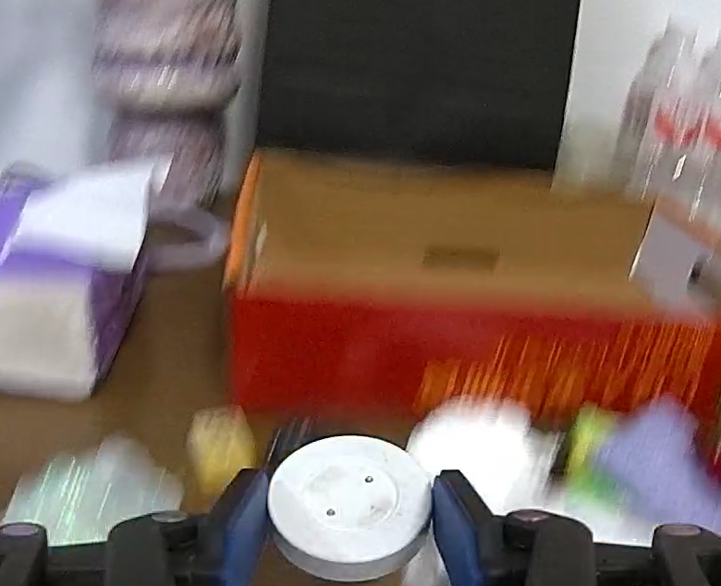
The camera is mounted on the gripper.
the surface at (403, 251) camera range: 53.2 centimeters.
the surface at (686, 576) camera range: 7.9 centimeters.
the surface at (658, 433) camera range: 30.5 centimeters.
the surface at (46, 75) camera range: 65.0 centimeters.
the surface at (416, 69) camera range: 55.2 centimeters.
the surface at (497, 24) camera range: 53.4 centimeters.
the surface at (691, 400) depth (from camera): 34.6 centimeters.
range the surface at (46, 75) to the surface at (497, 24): 45.8 centimeters.
